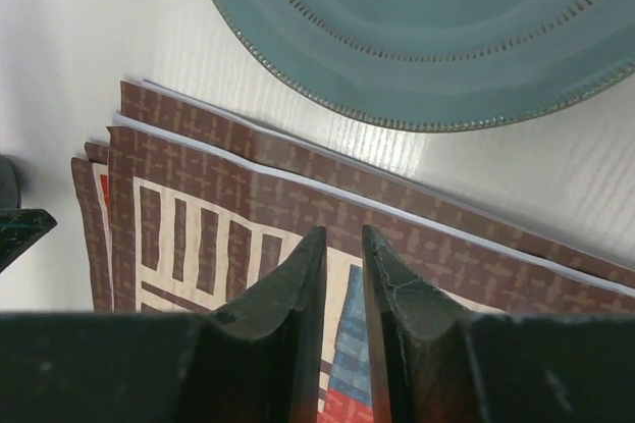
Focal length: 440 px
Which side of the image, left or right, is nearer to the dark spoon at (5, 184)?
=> left
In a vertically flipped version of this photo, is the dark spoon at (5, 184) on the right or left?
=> left
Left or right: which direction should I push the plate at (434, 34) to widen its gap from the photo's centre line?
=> right
